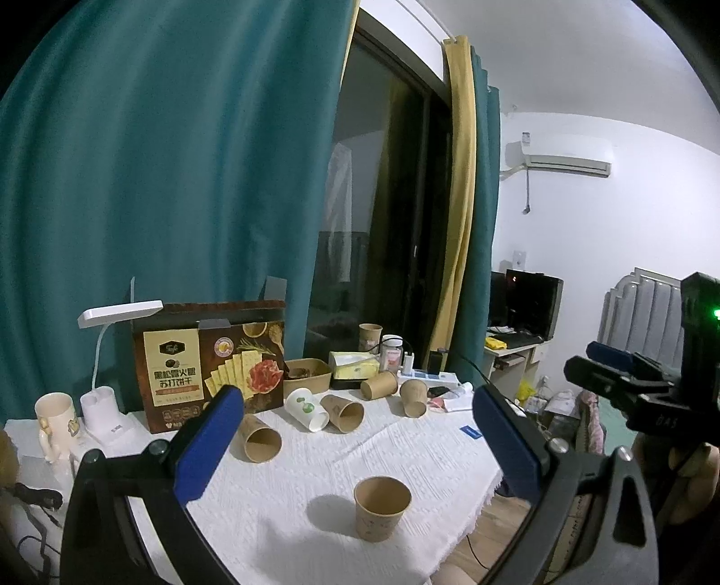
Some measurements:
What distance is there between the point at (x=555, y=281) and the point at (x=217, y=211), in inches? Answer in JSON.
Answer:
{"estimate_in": 76.9}
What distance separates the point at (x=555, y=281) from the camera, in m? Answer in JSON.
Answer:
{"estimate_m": 1.541}
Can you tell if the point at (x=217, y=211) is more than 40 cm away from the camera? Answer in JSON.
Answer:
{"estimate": true}
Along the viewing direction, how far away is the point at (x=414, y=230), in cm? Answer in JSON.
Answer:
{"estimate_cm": 131.6}
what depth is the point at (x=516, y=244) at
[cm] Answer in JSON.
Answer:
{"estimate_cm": 198.0}
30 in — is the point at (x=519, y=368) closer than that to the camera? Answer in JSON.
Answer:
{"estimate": false}
